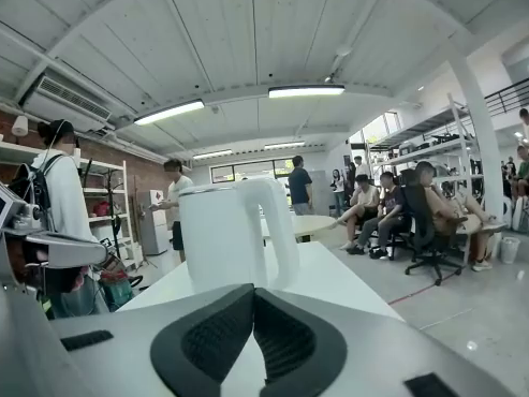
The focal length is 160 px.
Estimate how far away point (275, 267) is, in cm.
54.7
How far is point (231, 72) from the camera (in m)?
1.86
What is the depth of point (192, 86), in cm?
200.3
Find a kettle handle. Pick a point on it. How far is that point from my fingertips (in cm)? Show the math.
Where the fingertips would meet: at (249, 284), depth ≈ 10.7 cm
Kettle handle: at (266, 192), depth ≈ 20.5 cm
Forward = object depth - fingertip depth = 20.5 - 10.7 = 9.8 cm
Right of the fingertips ≈ 1.6 cm
Down from the fingertips ≈ -7.3 cm
Distance = √(forward² + right² + down²) = √(9.8² + 1.6² + (-7.3)²) = 12.3 cm
